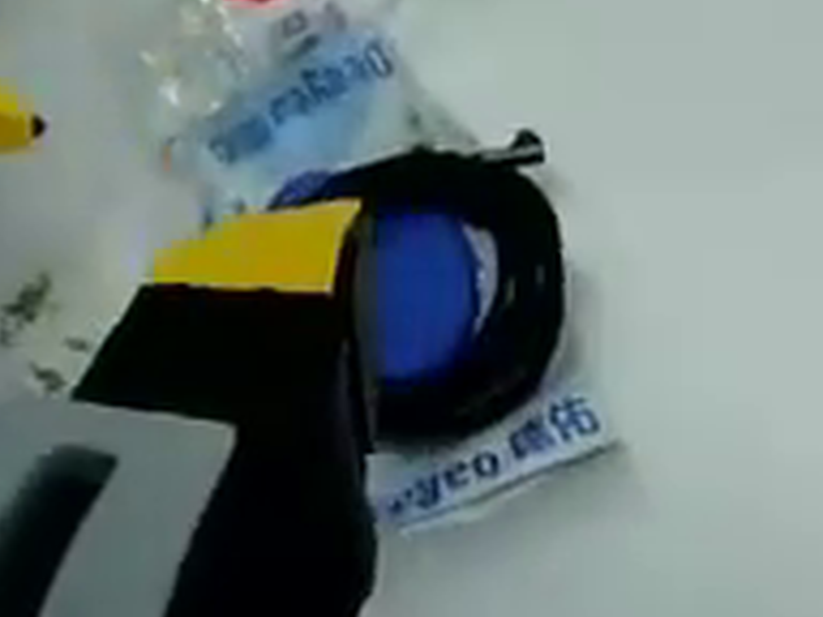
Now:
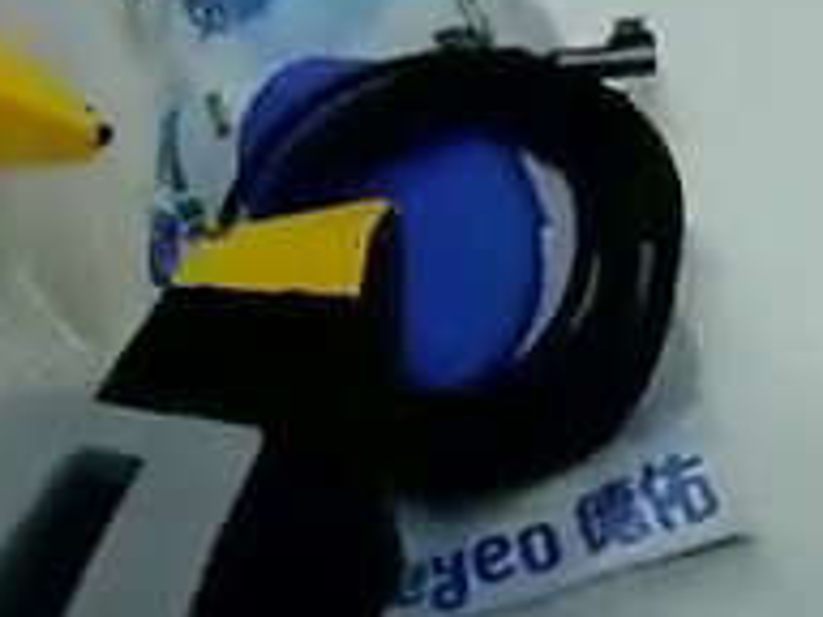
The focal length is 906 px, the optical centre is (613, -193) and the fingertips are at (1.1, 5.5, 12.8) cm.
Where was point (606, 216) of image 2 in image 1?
[517, 256]
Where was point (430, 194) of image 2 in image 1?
[390, 250]
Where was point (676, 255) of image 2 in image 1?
[560, 275]
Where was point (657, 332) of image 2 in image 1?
[554, 323]
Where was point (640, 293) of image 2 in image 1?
[537, 295]
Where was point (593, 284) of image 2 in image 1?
[510, 297]
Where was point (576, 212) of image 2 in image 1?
[498, 257]
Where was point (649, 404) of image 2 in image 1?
[551, 375]
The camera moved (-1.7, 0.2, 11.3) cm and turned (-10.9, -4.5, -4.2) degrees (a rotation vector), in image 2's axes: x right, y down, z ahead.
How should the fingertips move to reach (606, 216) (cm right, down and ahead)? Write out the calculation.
Same point in image 1: (517, 256)
Lens distortion: too large to triangulate
Depth ≈ 18.3 cm
Right of the camera ≈ -0.2 cm
Down from the camera ≈ 8.9 cm
Offset = (right, down, depth) - fingertips = (-0.2, 8.9, 18.3) - (1.1, 5.5, 12.8) = (-1.3, 3.4, 5.5) cm
Would the fingertips close on that exact spot? no
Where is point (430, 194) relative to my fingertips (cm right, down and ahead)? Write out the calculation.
Same point in image 1: (390, 250)
Lens distortion: too large to triangulate
Depth ≈ 20.1 cm
Right of the camera ≈ -4.4 cm
Down from the camera ≈ 9.4 cm
Offset = (right, down, depth) - fingertips = (-4.4, 9.4, 20.1) - (1.1, 5.5, 12.8) = (-5.5, 3.9, 7.3) cm
Would the fingertips close on that exact spot? no
